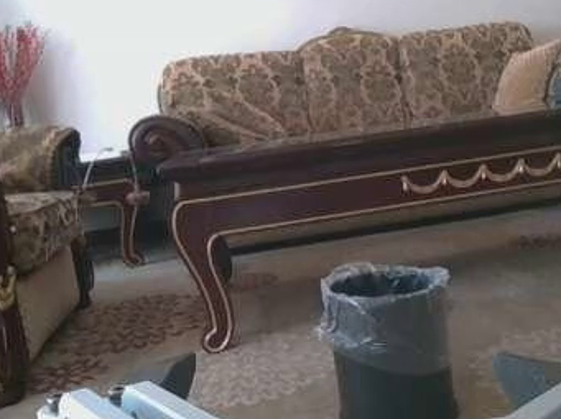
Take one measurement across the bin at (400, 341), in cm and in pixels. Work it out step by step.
Physical size: about 21.2 cm
Edge pixels: (329, 346), (449, 338)
Apparent size = sqrt((449 - 329)^2 + (346 - 338)^2) = 120 px
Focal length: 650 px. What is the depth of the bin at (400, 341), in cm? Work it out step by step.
Depth = focal length * physical size / apparent size = 650 * 21.2 / 120 = 114.8 cm
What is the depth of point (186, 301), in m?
2.25
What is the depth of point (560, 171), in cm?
175.8
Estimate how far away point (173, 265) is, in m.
2.84
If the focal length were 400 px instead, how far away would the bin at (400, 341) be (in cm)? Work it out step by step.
Depth = focal length * physical size / apparent size = 400 * 21.2 / 120 = 70.7 cm
